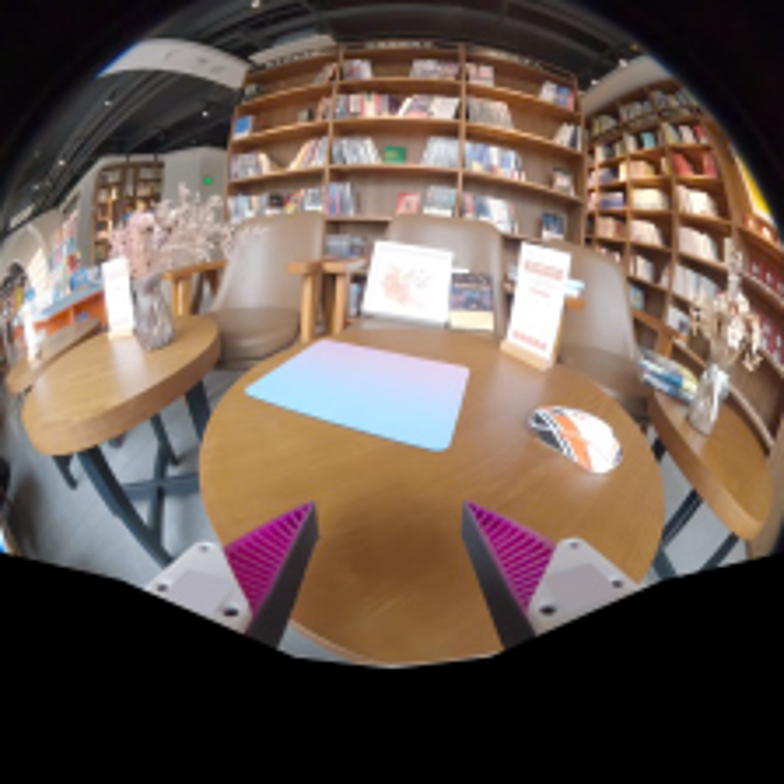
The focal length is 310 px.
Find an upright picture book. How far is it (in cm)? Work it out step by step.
Location: (411, 281)
Endpoints: (370, 276), (449, 289)
Apparent span = √((449 − 370)² + (289 − 276)²) = 80 px
Physical span ≈ 28.2 cm
Distance = focal length × physical span ÷ apparent span = 310 × 28.2 ÷ 80 = 109.3 cm
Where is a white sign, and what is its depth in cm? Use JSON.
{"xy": [537, 306], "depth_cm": 49.2}
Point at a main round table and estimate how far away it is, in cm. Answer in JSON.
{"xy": [351, 526], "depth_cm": 21.8}
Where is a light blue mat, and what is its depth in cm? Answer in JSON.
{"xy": [362, 390], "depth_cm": 39.6}
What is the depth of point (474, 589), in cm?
17.3
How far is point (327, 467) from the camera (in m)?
0.273
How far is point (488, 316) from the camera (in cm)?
97.7
